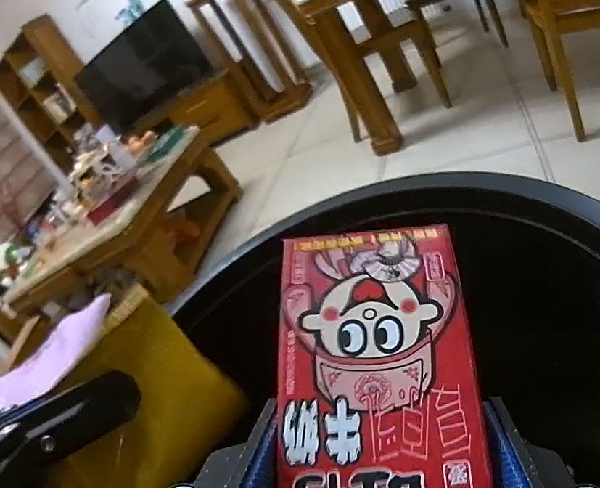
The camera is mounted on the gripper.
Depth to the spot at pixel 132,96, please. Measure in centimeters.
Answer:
Somewhere near 336.9 centimeters.
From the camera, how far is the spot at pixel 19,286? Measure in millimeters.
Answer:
Approximately 2160 millimeters.
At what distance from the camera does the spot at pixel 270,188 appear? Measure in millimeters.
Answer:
Roughly 2187 millimeters.
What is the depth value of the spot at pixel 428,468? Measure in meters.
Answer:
It's 0.086 meters away.
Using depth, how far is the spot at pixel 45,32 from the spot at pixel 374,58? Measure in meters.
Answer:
I get 2.894 meters.
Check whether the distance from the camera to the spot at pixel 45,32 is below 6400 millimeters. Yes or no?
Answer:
Yes.
